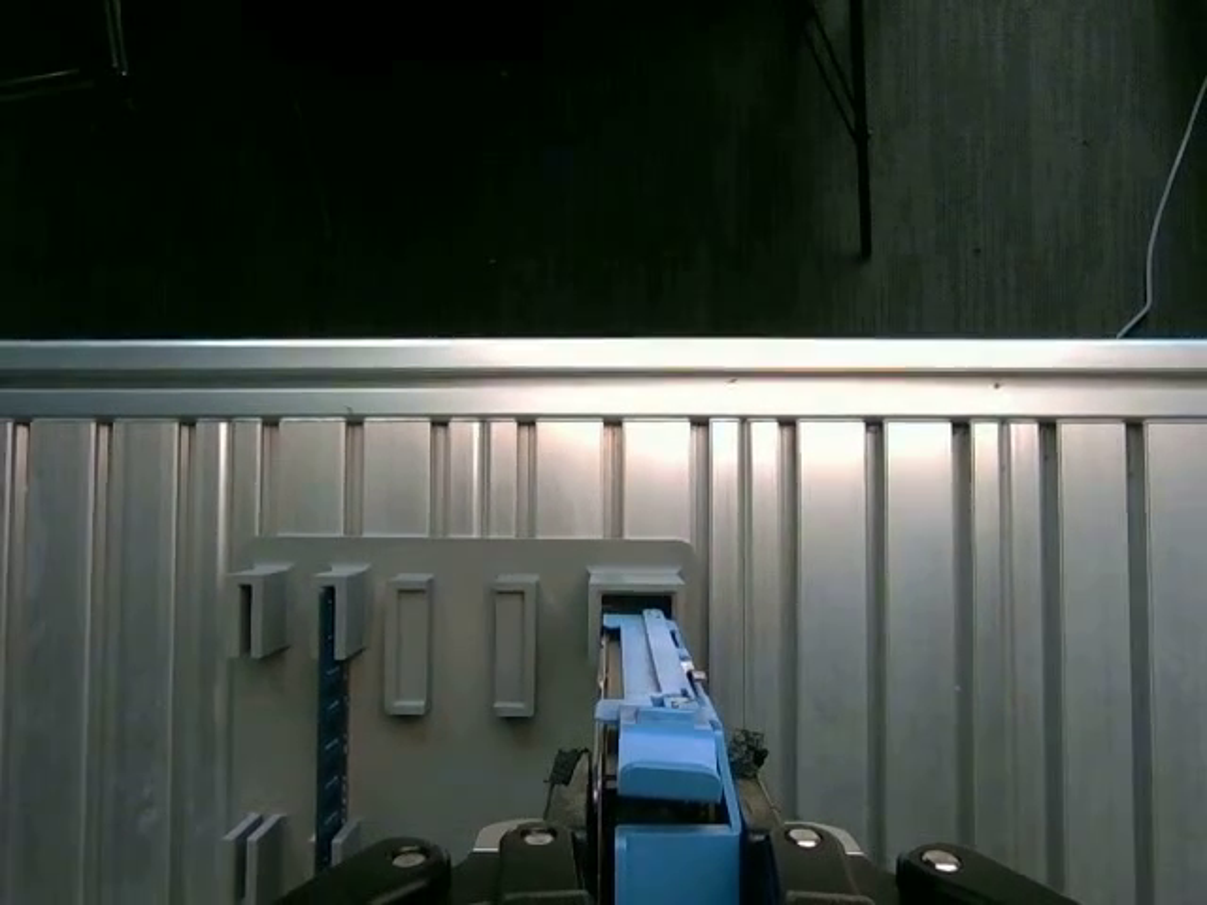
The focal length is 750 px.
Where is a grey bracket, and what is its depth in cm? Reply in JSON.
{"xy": [257, 636], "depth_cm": 30.9}
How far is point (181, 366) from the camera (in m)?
0.34
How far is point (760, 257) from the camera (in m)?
1.10
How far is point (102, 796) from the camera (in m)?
0.34
